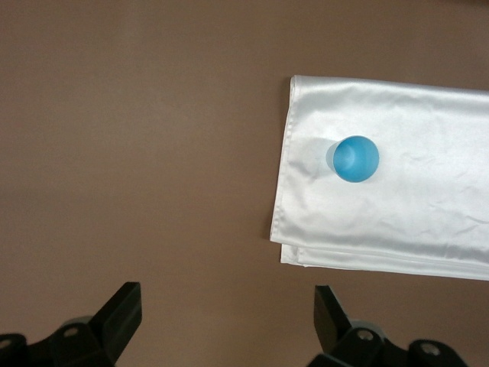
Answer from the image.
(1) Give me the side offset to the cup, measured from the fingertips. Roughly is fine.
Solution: Roughly 7 in right for the cup.
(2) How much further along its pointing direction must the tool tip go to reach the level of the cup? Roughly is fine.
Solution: It's 12 in.
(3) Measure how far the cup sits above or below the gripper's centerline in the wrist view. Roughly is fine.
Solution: 3 in up.
